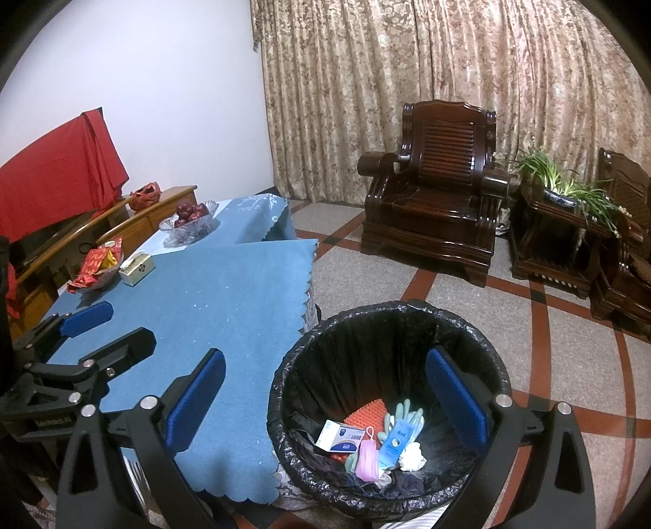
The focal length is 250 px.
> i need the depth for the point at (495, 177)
around 913 millimeters
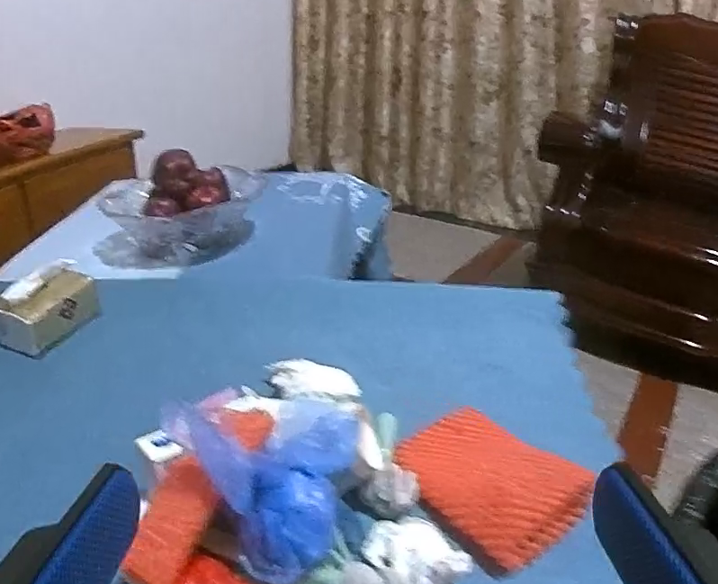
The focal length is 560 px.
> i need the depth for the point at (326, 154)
around 2736 millimeters
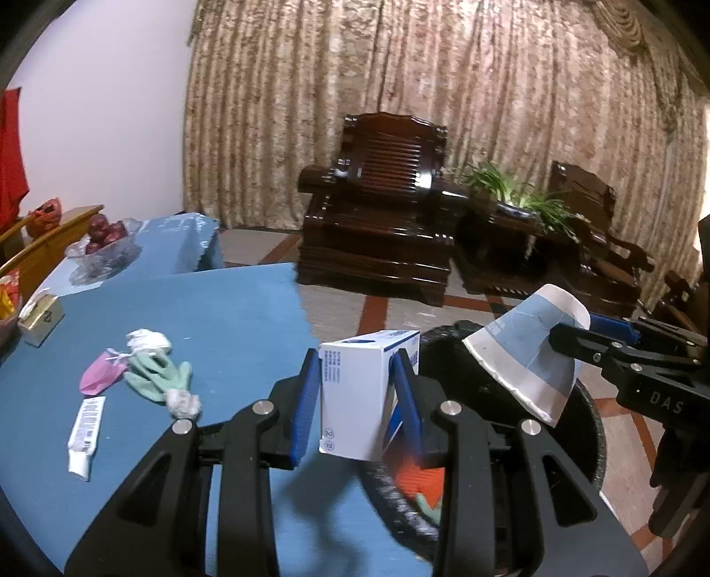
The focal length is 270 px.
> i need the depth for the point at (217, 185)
around 2094 millimeters
